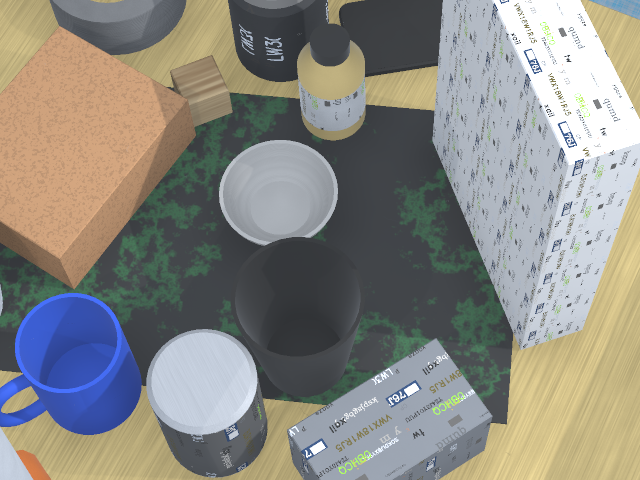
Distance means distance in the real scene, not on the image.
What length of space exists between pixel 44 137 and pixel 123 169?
0.068 metres

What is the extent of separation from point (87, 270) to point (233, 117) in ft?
0.570

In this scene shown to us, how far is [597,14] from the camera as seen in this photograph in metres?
1.186

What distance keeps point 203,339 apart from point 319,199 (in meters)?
0.199

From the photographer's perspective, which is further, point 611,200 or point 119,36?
point 119,36

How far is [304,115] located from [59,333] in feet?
0.858

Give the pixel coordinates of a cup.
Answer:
(299,312)

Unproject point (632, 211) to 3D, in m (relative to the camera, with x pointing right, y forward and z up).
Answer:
(0.243, 1.107, 0.022)

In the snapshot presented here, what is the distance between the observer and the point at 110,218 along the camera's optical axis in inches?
42.69

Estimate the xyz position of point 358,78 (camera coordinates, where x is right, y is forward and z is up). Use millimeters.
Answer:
(29, 1079, 122)

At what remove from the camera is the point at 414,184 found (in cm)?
112.2

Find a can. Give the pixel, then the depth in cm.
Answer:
(208,402), 93.5 cm

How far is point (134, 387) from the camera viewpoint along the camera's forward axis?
1032 millimetres

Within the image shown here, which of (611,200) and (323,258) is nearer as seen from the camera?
(611,200)

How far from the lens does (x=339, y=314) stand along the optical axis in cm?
104.0

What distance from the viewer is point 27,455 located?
2.882 feet

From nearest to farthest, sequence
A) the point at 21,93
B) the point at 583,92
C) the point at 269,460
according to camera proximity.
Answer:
the point at 583,92 → the point at 269,460 → the point at 21,93

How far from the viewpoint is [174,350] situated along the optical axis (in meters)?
0.952

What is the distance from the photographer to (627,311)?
107.2 cm
